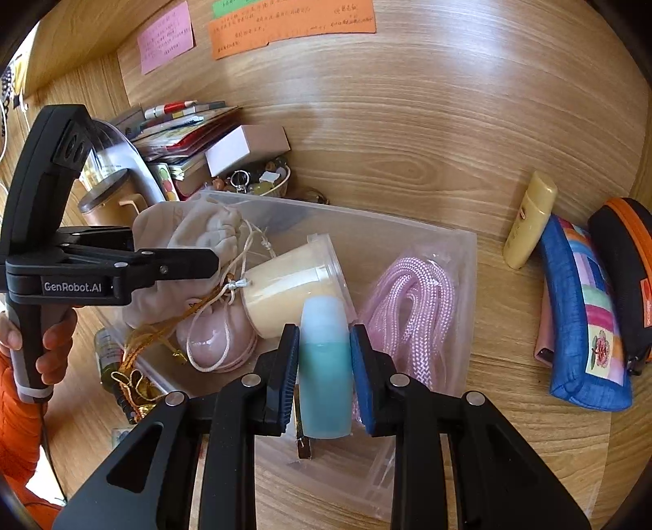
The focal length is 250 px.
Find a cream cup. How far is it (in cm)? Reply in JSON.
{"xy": [289, 285], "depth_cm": 15.3}
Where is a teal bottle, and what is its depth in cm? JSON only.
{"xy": [326, 367], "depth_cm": 10.2}
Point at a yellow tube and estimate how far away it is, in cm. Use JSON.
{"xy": [530, 220], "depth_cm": 17.0}
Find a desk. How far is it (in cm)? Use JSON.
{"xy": [448, 143], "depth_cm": 20.5}
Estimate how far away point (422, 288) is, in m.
0.144
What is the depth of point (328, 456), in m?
0.129
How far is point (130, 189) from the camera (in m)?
0.246
